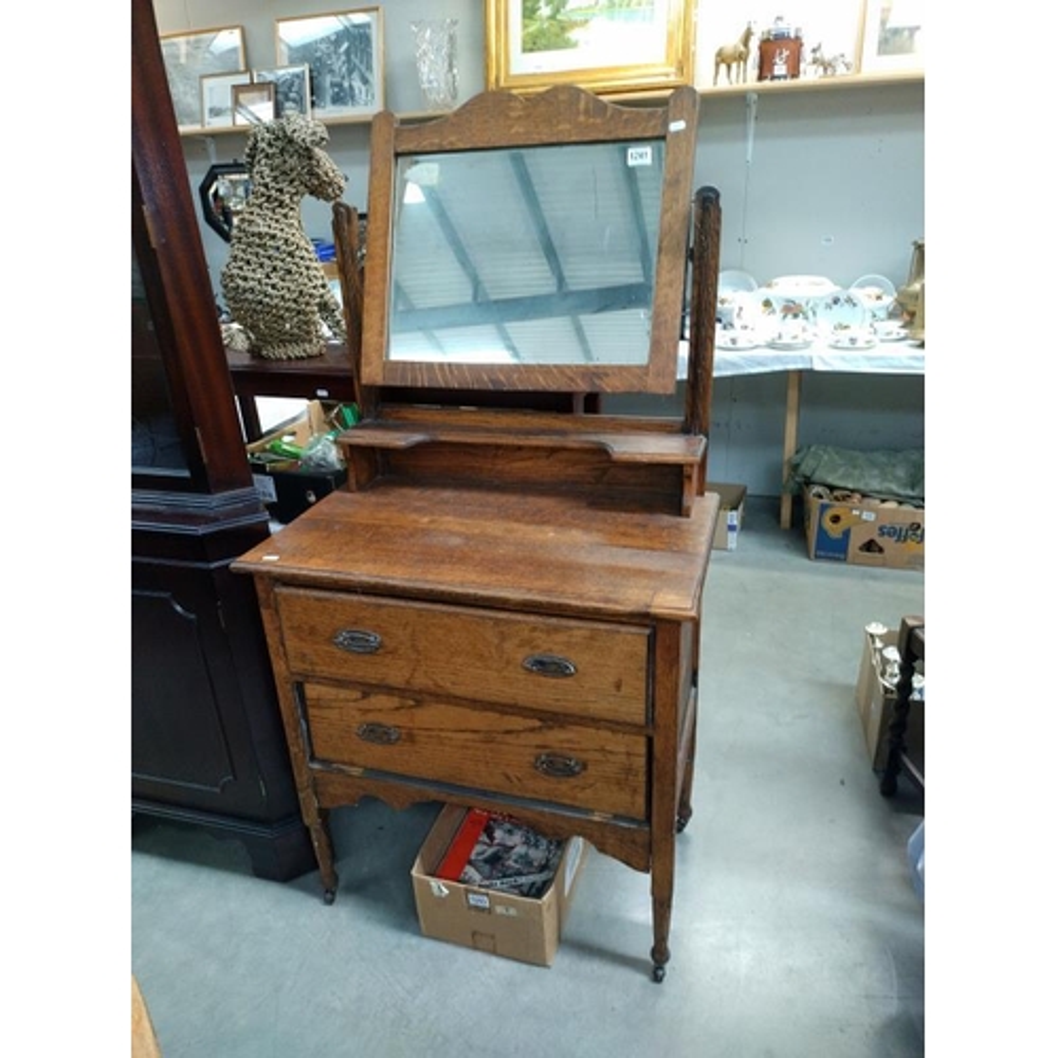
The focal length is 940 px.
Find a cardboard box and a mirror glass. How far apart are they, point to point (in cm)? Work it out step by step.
Cardboard box: pixel (491, 904), depth ≈ 187.2 cm
Mirror glass: pixel (525, 254), depth ≈ 179.0 cm
Gap across the image ≈ 126.5 cm
Depth gap = 187.2 - 179.0 = 8.2 cm
Total distance = √(gap across the image² + depth gap²) = √(126.5² + 8.2²) = 126.8 cm
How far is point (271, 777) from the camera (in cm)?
201.4
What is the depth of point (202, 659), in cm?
190.7
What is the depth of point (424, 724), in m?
1.736
